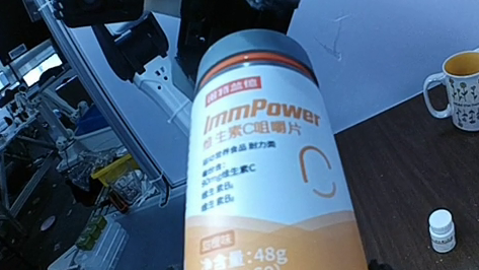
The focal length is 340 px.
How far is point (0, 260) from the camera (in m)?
2.211
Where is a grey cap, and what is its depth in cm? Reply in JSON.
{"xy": [254, 40], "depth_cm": 12.9}
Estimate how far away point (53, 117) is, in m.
1.138
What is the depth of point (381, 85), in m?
0.757
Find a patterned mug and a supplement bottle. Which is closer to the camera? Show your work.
Patterned mug: at (473, 116), depth ≈ 52.0 cm
Supplement bottle: at (276, 269), depth ≈ 7.0 cm
Comparison: 7.0 < 52.0
Closer to the camera: supplement bottle
